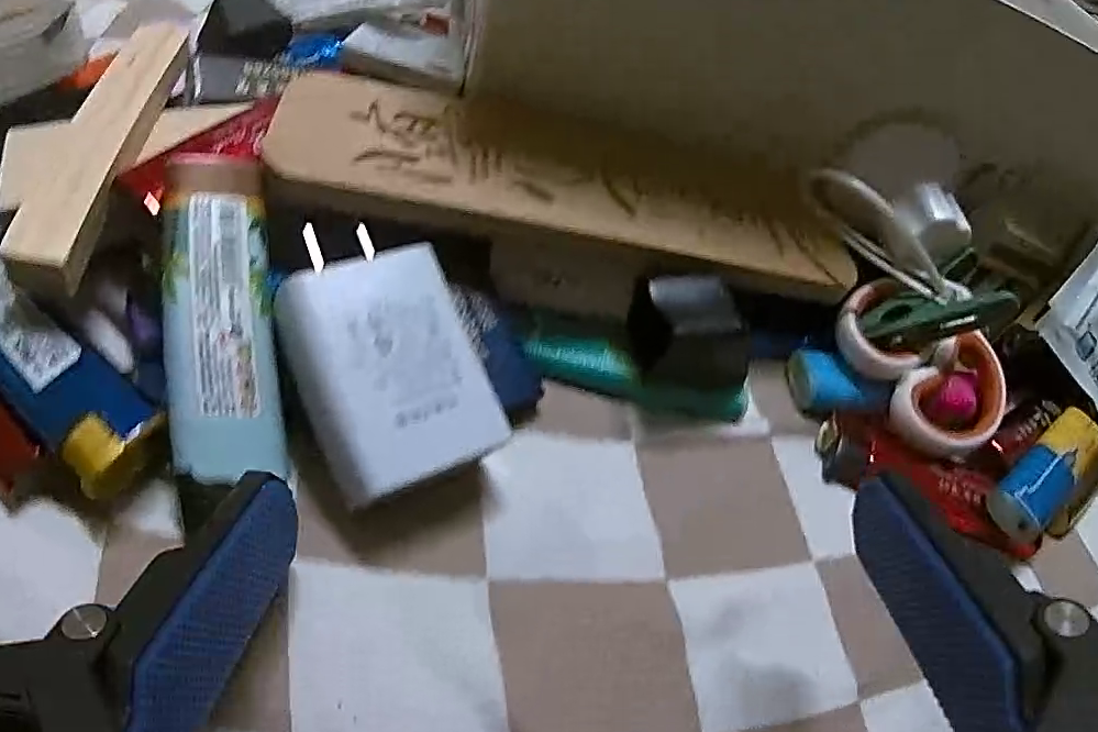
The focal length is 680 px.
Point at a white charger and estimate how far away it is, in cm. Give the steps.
Pixel: (391, 366)
Opposite edges: (342, 262), (433, 479)
Apparent size = sqrt((433 - 342)**2 + (479 - 262)**2) = 235 px
Actual size ~ 4.7 cm
Distance from the camera = focal length * actual size / apparent size = 680 * 4.7 / 235 = 13.6 cm
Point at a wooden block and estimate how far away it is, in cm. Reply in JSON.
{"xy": [89, 157], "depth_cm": 12.5}
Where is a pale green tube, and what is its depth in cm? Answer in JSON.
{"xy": [215, 322], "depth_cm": 12.1}
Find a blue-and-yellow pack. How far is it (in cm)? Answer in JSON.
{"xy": [29, 344], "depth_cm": 10.7}
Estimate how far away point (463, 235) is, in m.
0.167
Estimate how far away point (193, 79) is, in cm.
17.0
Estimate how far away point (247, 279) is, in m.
0.128
